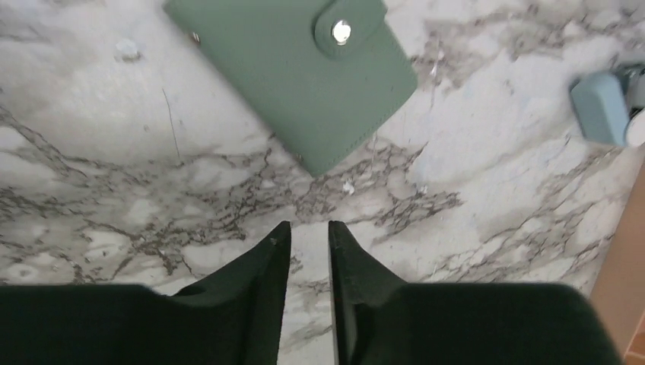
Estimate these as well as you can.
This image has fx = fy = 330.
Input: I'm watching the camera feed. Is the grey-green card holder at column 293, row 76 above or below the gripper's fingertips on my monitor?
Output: The grey-green card holder at column 293, row 76 appears above the gripper's fingertips in the photo.
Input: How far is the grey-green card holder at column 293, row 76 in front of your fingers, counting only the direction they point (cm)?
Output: About 5.9 centimeters along the axis.
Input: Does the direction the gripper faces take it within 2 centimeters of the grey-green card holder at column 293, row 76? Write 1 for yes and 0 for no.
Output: 0
